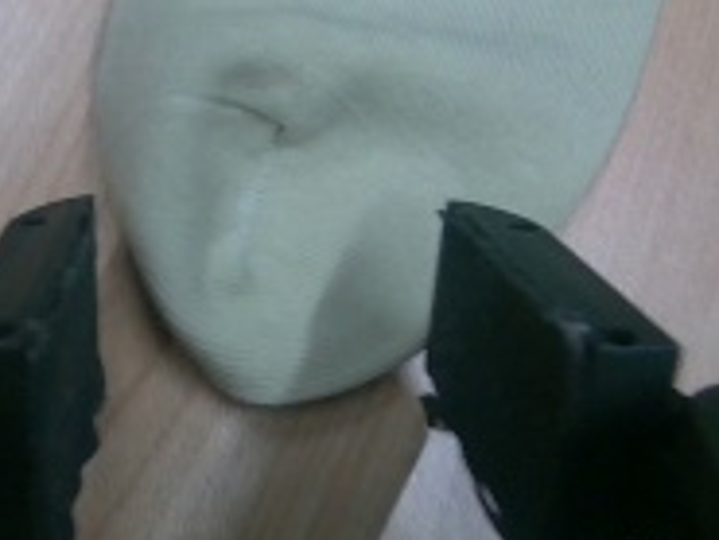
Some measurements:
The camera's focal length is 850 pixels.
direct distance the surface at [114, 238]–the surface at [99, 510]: 1.4 inches
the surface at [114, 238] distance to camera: 4.3 inches
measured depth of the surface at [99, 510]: 3.9 inches
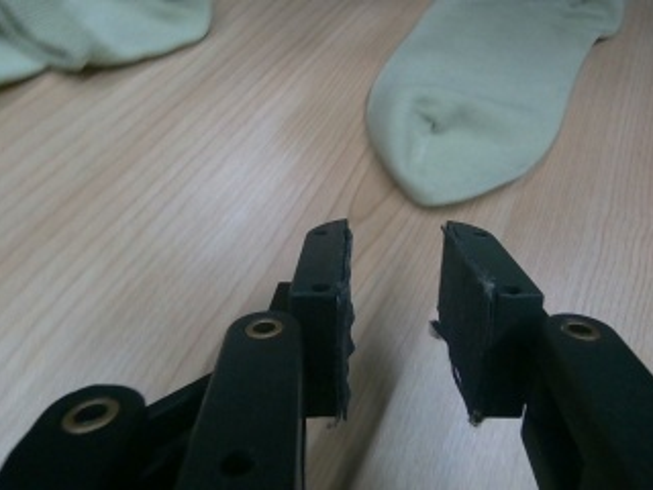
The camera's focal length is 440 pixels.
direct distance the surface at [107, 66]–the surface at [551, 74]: 7.4 inches
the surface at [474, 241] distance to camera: 3.5 inches
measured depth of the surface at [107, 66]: 6.9 inches
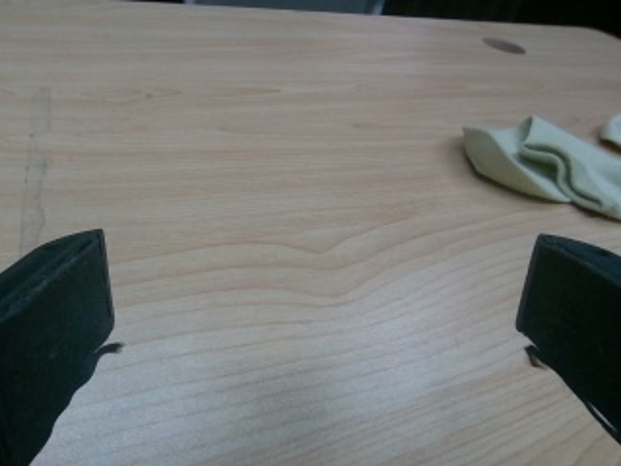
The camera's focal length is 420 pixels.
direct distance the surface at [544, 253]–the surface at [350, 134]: 8.2 inches
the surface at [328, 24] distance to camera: 18.6 inches
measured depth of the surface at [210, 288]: 6.5 inches
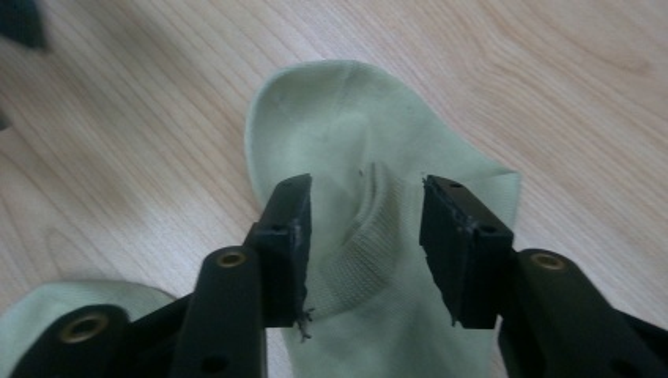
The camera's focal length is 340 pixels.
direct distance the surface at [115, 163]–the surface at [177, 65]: 1.9 inches
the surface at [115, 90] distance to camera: 5.6 inches
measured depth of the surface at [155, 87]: 5.6 inches
